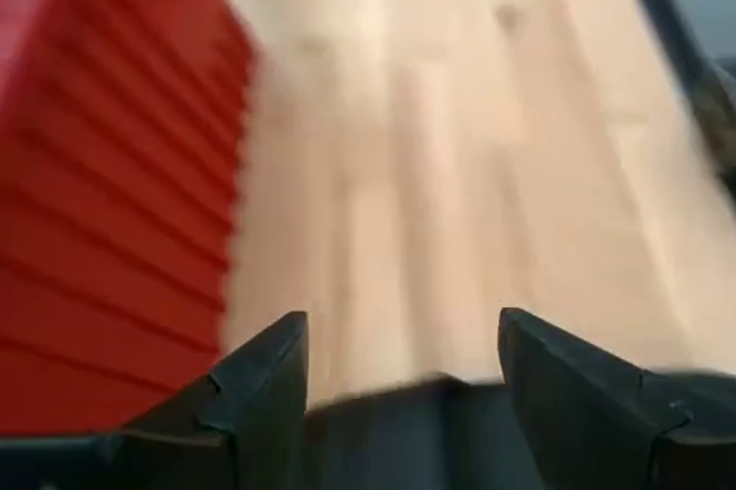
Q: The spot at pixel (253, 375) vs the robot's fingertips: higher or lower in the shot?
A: lower
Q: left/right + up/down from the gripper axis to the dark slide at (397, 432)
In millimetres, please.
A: right 9 mm / down 114 mm
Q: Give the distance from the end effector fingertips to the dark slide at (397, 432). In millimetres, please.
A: about 148 mm
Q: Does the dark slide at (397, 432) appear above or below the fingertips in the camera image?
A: below
